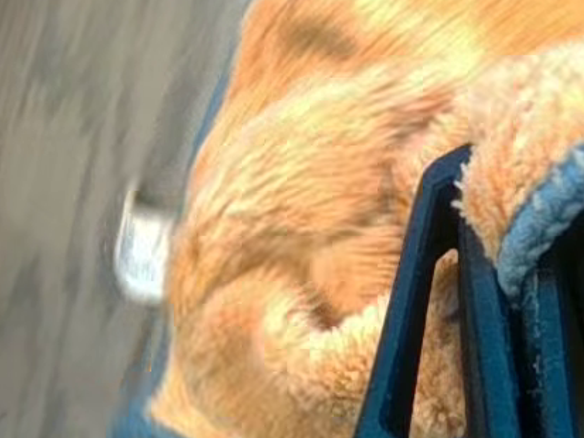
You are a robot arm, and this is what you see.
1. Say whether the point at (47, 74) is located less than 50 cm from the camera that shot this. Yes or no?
yes
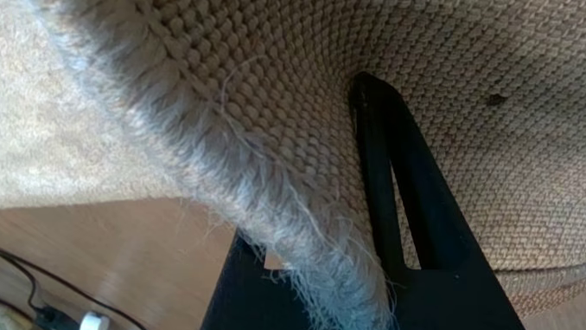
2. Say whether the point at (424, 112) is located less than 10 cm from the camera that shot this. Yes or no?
no
